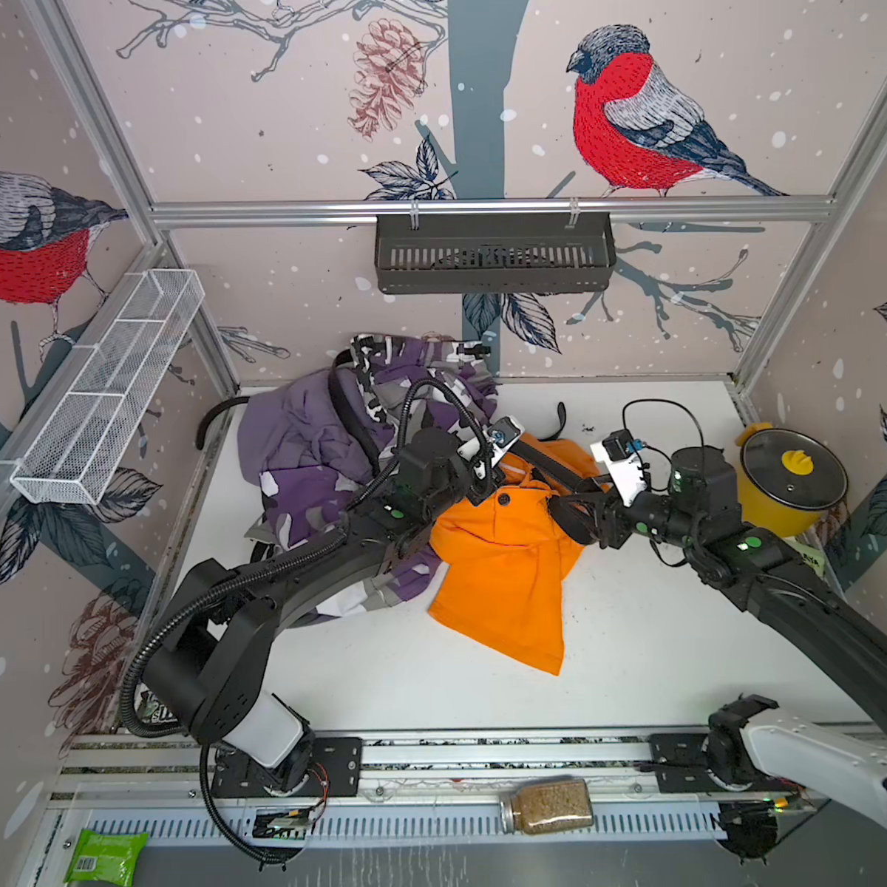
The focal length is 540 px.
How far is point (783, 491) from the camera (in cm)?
89.8
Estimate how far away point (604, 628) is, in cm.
87.8
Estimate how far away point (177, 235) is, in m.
1.001
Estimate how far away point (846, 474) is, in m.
0.918
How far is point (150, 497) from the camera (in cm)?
98.1
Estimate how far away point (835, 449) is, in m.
0.953
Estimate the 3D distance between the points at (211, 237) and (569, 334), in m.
0.749
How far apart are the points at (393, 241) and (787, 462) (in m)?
0.784
